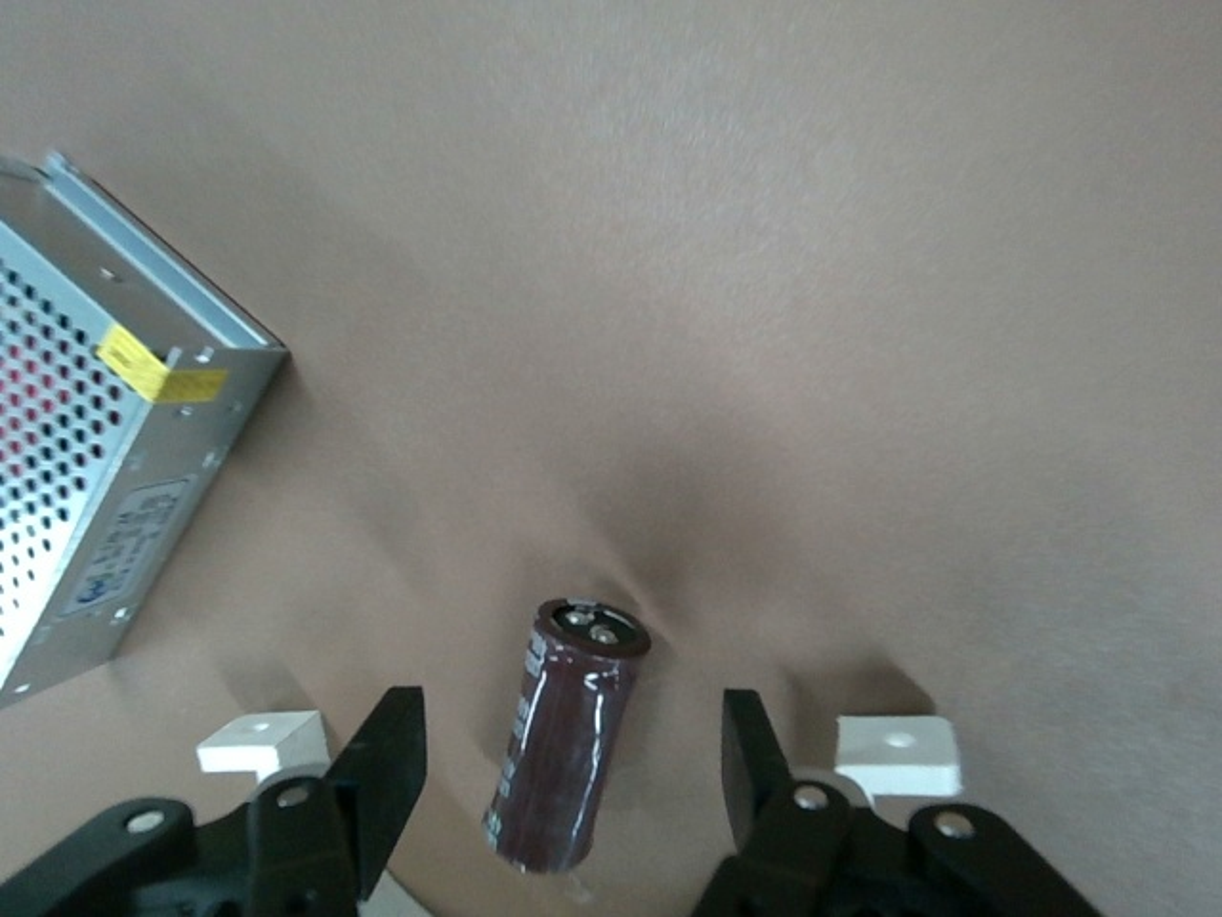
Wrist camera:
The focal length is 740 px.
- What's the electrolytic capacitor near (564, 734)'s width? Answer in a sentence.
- The physical width of the electrolytic capacitor near (564, 734) comes out to 2.3 cm.
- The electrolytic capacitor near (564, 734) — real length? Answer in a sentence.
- Along its longest axis, the electrolytic capacitor near (564, 734) measures 6.4 cm.
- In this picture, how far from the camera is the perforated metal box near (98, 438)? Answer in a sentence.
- The estimated depth of the perforated metal box near (98, 438) from the camera is 18.0 cm.
